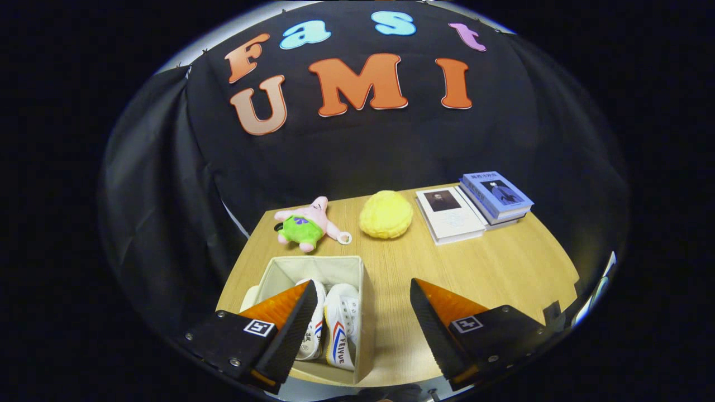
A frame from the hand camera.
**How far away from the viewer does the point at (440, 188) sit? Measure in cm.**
Depth: 73.5 cm.

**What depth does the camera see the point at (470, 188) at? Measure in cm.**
The depth is 59.9 cm.

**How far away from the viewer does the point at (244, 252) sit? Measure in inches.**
About 22.7 in from the camera.

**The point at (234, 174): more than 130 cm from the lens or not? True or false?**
false

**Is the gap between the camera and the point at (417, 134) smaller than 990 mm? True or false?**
true

